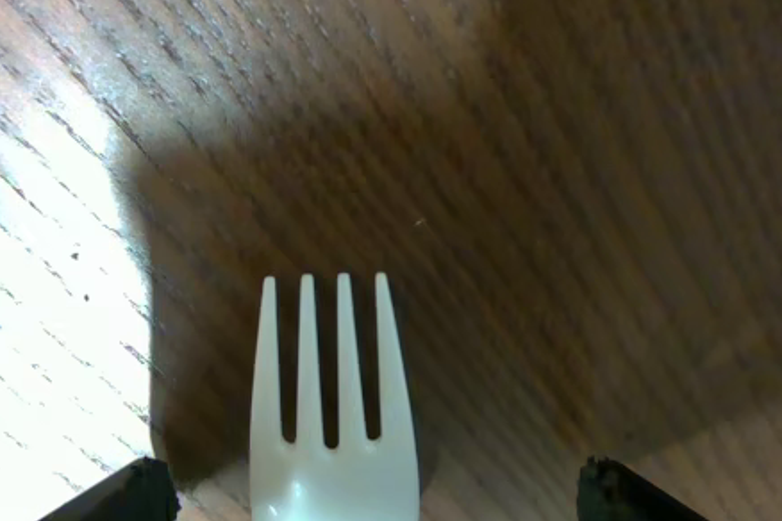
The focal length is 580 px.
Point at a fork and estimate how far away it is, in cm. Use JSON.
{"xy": [336, 500], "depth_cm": 8.9}
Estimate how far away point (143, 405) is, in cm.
9.2
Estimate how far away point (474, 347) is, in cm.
8.9
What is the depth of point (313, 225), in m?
0.079
